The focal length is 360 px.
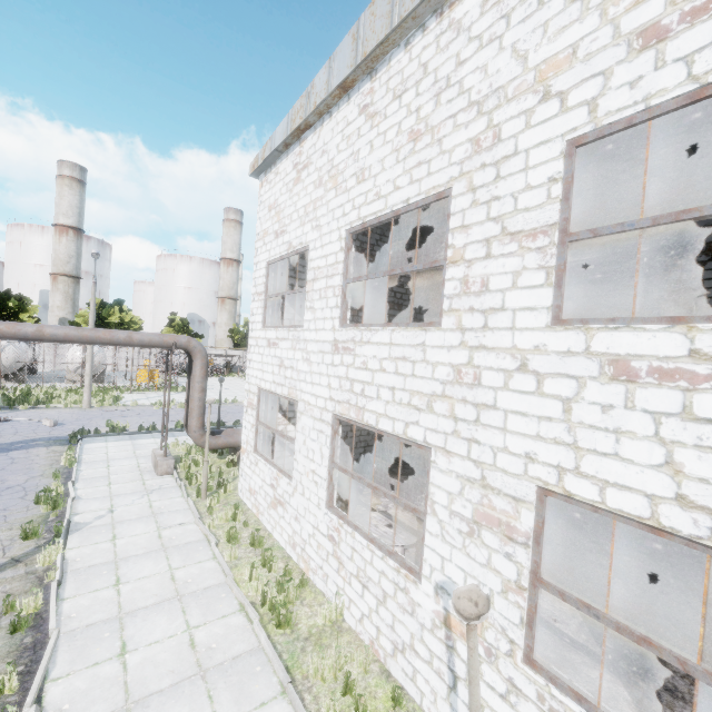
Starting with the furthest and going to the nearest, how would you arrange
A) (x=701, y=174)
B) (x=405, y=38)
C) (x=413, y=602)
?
1. (x=701, y=174)
2. (x=405, y=38)
3. (x=413, y=602)

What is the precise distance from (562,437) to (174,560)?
353 inches

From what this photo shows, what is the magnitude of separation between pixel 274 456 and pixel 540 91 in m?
12.0

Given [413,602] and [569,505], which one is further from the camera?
[569,505]

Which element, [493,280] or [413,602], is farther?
[413,602]

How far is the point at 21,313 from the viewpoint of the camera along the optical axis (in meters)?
42.8

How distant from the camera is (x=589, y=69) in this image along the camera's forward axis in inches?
154

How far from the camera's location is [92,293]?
24.0 m

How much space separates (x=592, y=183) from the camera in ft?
39.2

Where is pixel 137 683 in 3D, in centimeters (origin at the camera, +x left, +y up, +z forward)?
(334, -500, 544)

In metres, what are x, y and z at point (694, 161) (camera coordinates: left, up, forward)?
(-9.52, 5.46, 10.01)

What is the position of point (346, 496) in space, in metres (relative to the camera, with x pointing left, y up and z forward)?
(0.30, -4.47, 11.31)

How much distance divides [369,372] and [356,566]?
374cm

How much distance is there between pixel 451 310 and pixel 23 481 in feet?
50.3

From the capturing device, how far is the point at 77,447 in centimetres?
1559

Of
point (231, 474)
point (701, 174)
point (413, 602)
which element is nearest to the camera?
point (413, 602)

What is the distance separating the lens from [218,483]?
41.8 ft

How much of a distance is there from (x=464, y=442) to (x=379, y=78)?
7.03m

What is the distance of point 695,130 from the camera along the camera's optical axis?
9273 mm

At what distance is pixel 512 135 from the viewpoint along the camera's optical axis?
4.63 metres

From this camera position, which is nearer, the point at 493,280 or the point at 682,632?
the point at 493,280

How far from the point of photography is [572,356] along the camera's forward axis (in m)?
3.92

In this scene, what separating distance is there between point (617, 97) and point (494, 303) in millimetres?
2397
